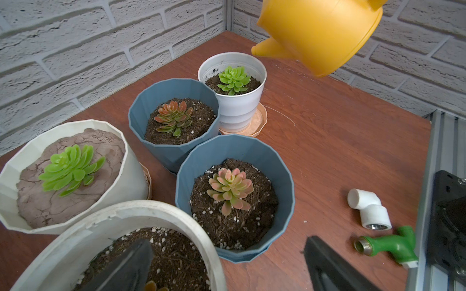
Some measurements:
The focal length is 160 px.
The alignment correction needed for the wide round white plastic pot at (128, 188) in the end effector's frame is 13.0 cm to the left and 4.8 cm down.
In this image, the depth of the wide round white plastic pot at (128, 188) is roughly 21.1 cm.
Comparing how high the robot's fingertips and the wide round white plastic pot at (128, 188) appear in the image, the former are lower.
